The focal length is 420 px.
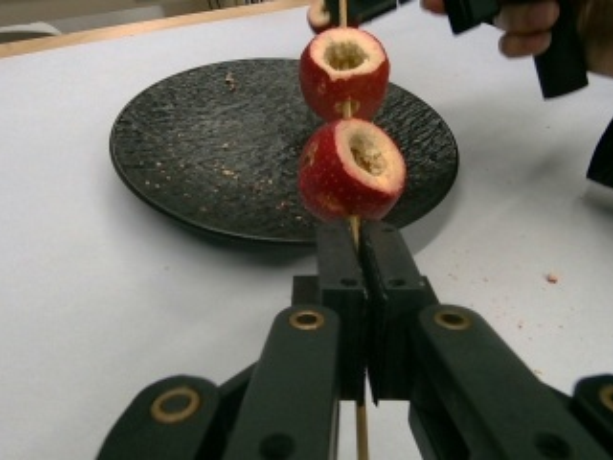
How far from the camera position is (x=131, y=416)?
55 mm

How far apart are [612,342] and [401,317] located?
16.6 cm

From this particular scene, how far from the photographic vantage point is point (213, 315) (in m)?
0.182

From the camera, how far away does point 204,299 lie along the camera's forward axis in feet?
0.615

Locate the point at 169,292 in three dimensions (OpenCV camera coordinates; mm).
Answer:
(-62, 28, 189)

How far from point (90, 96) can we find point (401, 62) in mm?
282

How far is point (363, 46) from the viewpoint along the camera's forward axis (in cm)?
15.4

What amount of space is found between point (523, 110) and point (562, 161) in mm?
77

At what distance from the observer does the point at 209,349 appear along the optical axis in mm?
170

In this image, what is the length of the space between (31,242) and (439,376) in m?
0.211

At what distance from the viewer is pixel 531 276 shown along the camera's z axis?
21.1 cm

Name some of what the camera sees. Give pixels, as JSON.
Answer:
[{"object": "skewer", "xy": [353, 229]}]

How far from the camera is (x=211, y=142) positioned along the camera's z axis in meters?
0.261

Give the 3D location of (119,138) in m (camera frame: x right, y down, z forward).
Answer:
(-0.105, -0.051, 0.234)

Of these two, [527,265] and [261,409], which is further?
[527,265]

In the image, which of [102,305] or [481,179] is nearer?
[102,305]

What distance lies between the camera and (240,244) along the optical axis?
21.4 centimetres

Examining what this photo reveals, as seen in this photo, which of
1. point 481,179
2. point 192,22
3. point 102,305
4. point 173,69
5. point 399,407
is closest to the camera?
point 399,407
